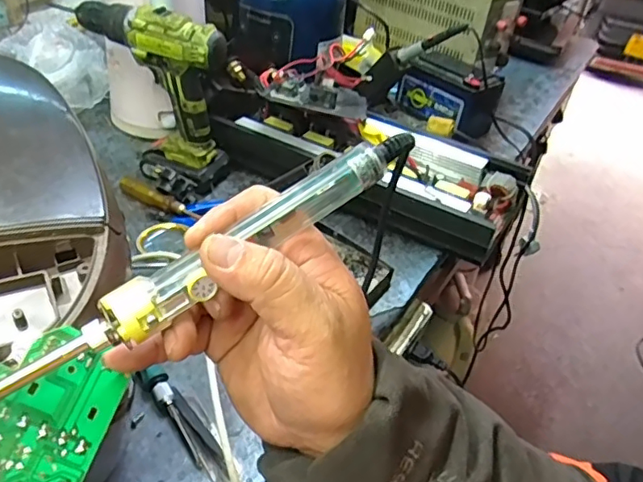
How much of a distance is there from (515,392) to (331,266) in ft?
4.973

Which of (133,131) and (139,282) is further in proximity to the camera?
(133,131)

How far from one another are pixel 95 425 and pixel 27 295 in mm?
87

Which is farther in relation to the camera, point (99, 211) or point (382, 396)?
point (99, 211)

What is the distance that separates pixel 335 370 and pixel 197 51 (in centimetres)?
50.6

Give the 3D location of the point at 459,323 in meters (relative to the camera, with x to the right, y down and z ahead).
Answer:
(0.349, 0.209, 1.449)

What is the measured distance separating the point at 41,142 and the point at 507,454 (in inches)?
13.20

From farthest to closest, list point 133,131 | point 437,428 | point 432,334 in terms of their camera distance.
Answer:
1. point 432,334
2. point 133,131
3. point 437,428

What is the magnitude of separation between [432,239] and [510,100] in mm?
581

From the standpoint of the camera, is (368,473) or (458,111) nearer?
(368,473)

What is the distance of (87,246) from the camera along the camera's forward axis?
317mm

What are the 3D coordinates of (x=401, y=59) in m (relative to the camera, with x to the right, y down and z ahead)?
(0.127, -0.289, 0.907)

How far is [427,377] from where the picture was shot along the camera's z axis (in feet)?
0.976

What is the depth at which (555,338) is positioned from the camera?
5.864 feet

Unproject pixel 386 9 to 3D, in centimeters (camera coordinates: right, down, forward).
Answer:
(13.3, -47.4, 116.6)

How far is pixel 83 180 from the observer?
0.342 meters

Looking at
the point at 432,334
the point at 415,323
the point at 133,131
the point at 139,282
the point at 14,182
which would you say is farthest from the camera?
the point at 432,334

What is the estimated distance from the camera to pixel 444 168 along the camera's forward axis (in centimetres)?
81.9

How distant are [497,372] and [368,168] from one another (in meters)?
1.508

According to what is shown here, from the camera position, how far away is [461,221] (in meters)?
0.676

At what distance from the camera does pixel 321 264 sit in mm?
272

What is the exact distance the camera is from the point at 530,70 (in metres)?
1.309

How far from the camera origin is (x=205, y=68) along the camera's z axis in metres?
0.663
